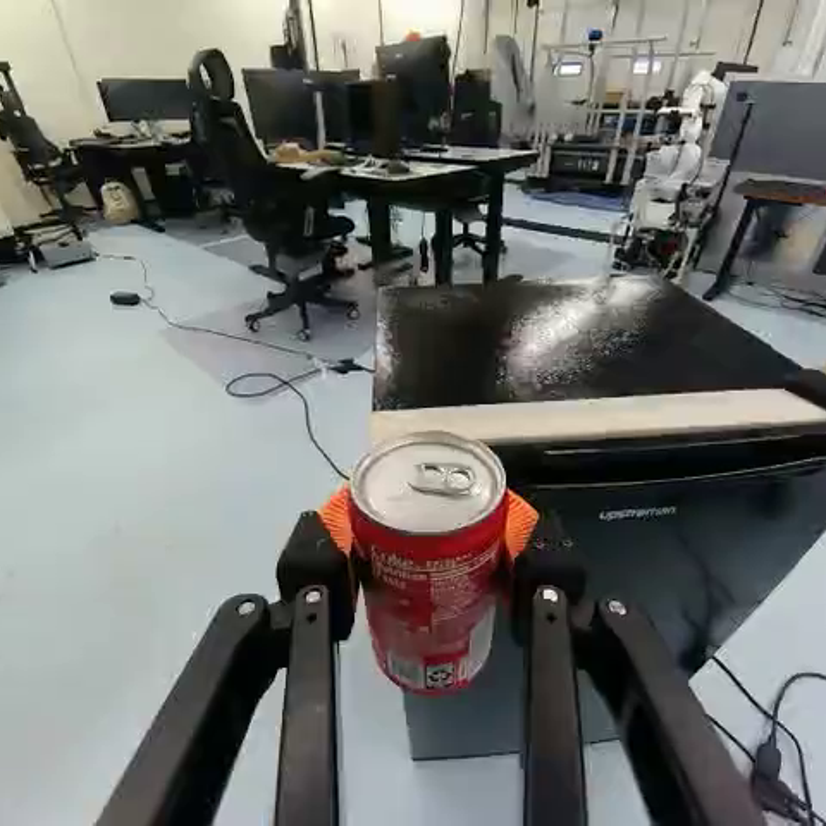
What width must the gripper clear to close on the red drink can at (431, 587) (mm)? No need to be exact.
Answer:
Approx. 44 mm
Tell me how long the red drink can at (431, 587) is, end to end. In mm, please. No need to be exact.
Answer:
Approx. 108 mm
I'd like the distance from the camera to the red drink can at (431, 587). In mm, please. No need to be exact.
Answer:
Approx. 139 mm
